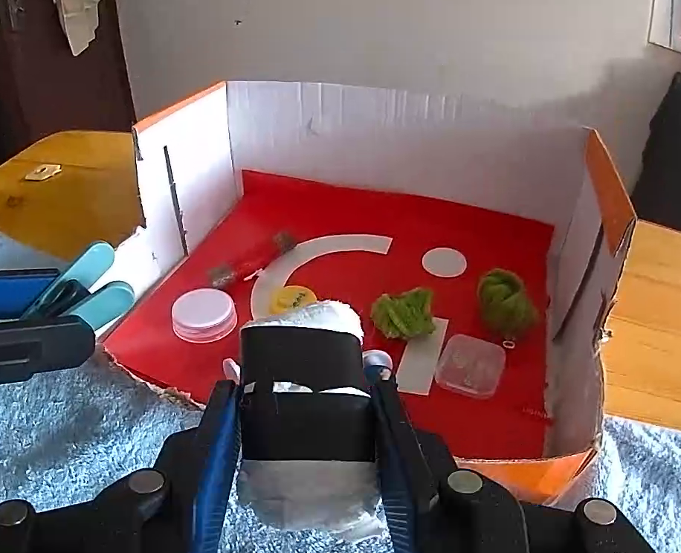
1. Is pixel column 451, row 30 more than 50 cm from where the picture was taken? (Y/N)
Y
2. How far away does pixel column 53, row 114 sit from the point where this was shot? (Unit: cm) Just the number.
100.3
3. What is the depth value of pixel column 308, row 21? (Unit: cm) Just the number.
120.1
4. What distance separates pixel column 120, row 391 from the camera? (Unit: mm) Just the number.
236
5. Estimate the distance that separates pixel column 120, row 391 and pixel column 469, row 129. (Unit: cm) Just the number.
27.9
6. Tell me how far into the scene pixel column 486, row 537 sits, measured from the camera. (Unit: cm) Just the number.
6.4
